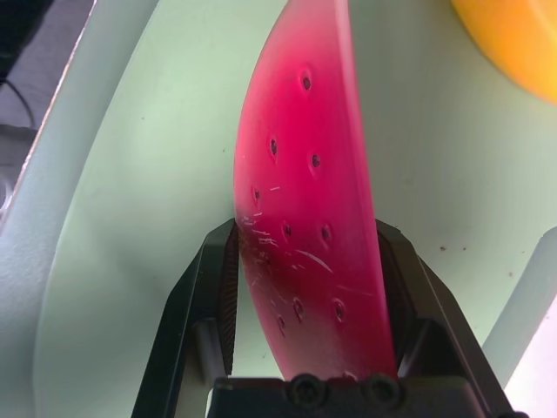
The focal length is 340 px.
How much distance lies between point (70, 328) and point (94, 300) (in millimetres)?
16

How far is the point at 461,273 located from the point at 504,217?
0.095ft

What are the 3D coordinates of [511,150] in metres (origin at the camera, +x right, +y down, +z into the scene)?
(0.096, -0.024, 0.137)

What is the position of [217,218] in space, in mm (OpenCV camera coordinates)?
(-22, 4, 132)

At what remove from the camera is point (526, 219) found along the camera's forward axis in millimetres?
141

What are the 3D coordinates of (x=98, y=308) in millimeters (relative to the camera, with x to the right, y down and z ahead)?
(-68, 39, 132)

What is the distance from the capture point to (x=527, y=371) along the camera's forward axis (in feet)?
0.495

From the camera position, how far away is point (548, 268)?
146 millimetres

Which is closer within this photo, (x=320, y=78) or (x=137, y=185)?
(x=320, y=78)

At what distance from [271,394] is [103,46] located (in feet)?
0.390

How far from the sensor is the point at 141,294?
0.133 m

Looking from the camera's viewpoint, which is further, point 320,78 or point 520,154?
point 520,154

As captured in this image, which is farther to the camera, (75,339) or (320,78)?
(75,339)

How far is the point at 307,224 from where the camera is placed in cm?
8.1

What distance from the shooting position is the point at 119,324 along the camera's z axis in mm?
134

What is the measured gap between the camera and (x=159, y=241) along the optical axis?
0.130 meters

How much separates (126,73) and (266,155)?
6.6 cm

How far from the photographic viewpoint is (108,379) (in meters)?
0.138

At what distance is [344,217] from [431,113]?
8.6 centimetres

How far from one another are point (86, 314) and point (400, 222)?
129 millimetres

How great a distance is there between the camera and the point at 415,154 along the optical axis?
0.438ft
